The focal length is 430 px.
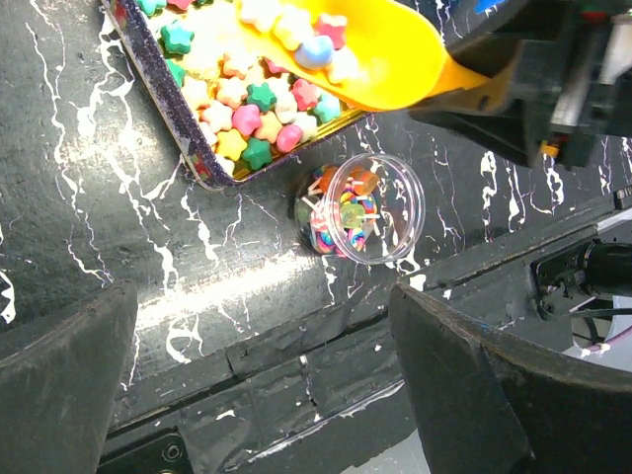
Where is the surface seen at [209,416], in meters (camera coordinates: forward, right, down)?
(0.324, -0.083, 0.140)

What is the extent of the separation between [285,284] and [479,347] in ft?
0.873

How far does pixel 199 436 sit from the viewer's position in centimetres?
31.9

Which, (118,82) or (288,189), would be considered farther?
(288,189)

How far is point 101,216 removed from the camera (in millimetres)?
278

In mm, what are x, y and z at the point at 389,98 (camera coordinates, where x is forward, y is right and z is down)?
(256, 42, -81)

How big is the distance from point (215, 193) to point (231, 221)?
0.99 inches

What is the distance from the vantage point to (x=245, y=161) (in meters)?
0.323

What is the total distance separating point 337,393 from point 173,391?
14.5cm

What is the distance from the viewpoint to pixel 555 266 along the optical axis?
519mm

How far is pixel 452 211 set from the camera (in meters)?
0.444

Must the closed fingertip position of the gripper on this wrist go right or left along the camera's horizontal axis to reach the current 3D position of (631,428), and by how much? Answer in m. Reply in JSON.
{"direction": "right", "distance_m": 0.058}

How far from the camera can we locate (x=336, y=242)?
0.317 metres

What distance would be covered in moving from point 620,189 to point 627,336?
190 millimetres

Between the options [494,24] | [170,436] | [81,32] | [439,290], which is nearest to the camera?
[494,24]

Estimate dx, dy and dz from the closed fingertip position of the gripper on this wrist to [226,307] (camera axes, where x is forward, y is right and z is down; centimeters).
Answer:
(17.8, -5.0, 3.6)

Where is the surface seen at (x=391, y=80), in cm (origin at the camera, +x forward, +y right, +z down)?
(26.1, 4.4, -9.3)

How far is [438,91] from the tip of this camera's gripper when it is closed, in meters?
0.172

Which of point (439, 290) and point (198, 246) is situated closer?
point (198, 246)

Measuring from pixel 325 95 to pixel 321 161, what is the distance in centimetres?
5.3

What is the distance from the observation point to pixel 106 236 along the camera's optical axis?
0.280 metres

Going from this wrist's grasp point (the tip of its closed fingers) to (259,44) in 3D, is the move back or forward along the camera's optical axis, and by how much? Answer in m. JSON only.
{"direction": "forward", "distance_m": 0.089}

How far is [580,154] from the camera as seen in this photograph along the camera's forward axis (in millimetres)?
212

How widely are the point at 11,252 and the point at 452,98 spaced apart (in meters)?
0.281

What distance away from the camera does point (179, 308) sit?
0.307 meters

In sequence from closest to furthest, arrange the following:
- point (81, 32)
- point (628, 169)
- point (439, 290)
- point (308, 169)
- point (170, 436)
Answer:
point (81, 32)
point (170, 436)
point (308, 169)
point (439, 290)
point (628, 169)
